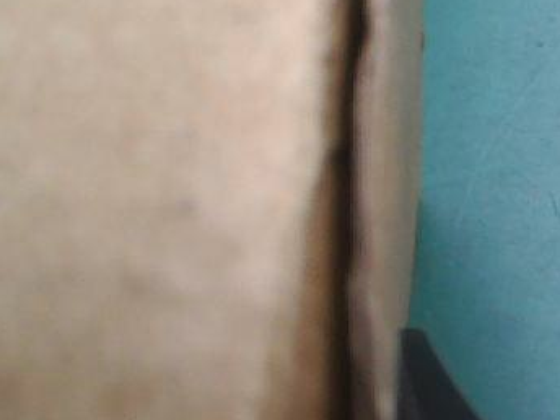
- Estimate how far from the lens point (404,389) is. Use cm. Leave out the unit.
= 9.9
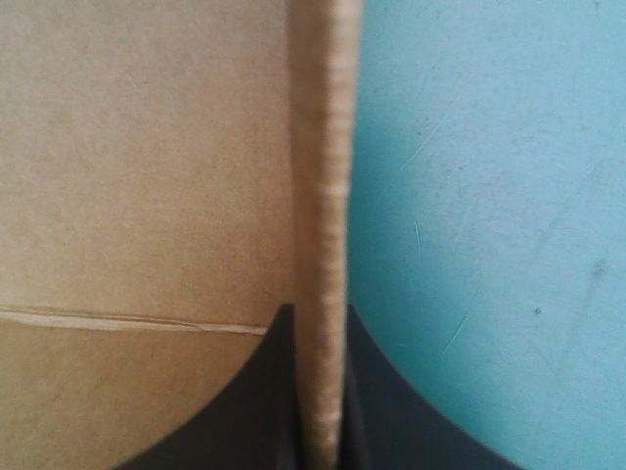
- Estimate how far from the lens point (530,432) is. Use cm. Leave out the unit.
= 25.2
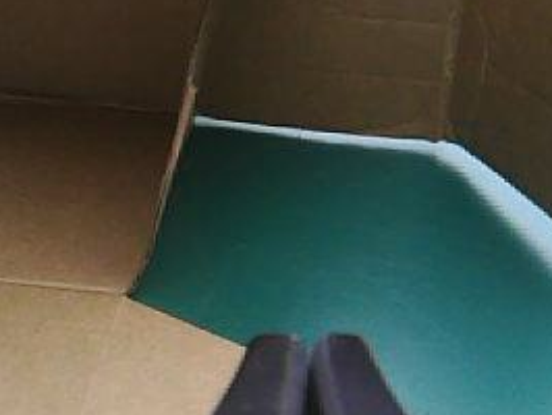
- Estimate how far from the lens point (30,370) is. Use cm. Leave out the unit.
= 31.7
